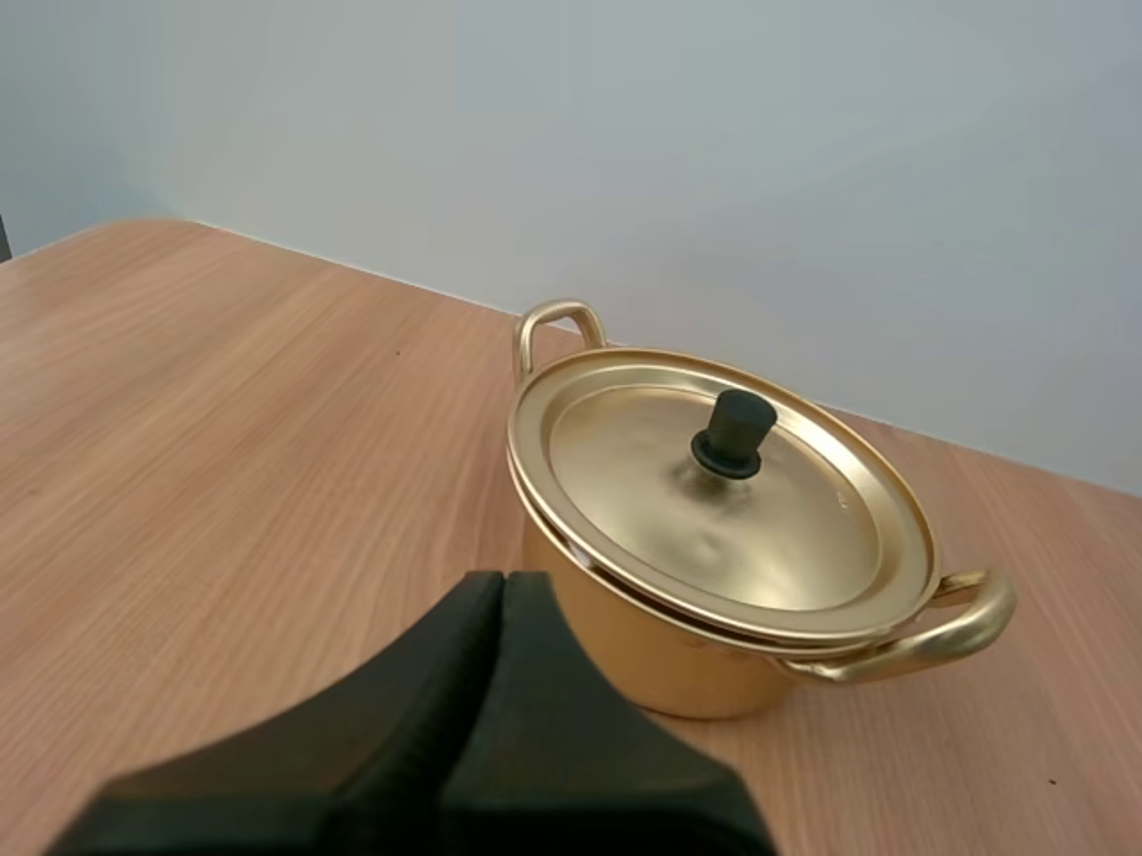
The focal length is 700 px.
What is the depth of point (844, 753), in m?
0.26
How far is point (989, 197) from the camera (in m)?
0.41
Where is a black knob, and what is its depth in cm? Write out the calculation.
Position in the image: (743, 418)
Edges: (719, 473), (748, 392)
Size in the image = √((748 − 719)² + (473 − 392)²) = 86 px
Physical size ≈ 3.2 cm
Distance from the camera = focal length × physical size ÷ size in the image = 700 × 3.2 ÷ 86 = 26.0 cm
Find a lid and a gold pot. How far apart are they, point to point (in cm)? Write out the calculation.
Lid: at (711, 489), depth ≈ 25.2 cm
Gold pot: at (736, 551), depth ≈ 23.2 cm
Gap across the image ≈ 2.0 cm
Depth gap = 25.2 − 23.2 = 2.0 cm
Total distance = √(gap across the image² + depth gap²) = √(2.0² + 2.0²) = 2.8 cm
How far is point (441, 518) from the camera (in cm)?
31.1
